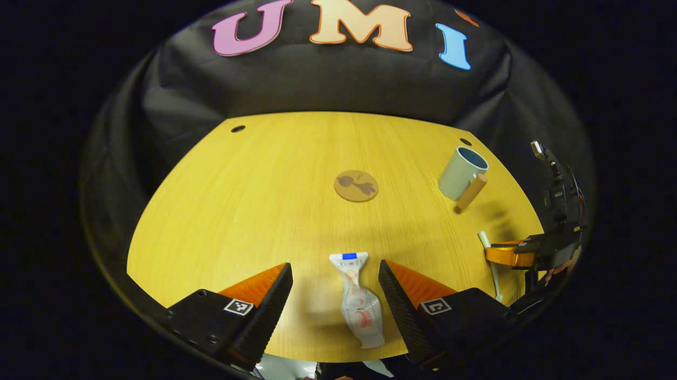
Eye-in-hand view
Relative to the camera, is the cup at (460, 173) farther off than the spot at pixel (342, 315)? Answer in JSON.
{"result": true}

which is nearer, the spot at pixel (282, 85) or the round wooden coaster at (356, 185)
Answer in JSON.
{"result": "round wooden coaster at (356, 185)"}

Estimate how far from the lens the wooden desktop at (250, 201) is. (Unit: meters) Answer in JSON.
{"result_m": 0.266}

The spot at pixel (341, 149) and the white toothpaste tube at (357, 301): which is further from the camera? Answer in JSON.
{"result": "spot at pixel (341, 149)"}

Which is closer to where the photo was taken from, the spot at pixel (435, 145) or the spot at pixel (204, 206)? Answer in JSON.
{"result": "spot at pixel (204, 206)"}

Please report the distance between the lens and the spot at pixel (310, 244). (Unit: meters) Answer in JSON.
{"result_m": 0.221}

